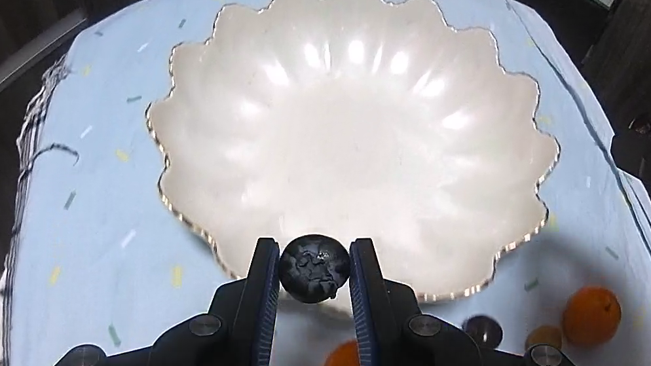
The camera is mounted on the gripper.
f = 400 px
The camera's distance to the pale blue cloth near (x=134, y=271) comes out to 10 in.
Measured point to point, the pale blue cloth near (x=134, y=271) and the white bowl near (x=345, y=114) are 8 in apart.
Of the two, the white bowl near (x=345, y=114) and the blueberry near (x=312, y=265), the one nearest the camera is the blueberry.
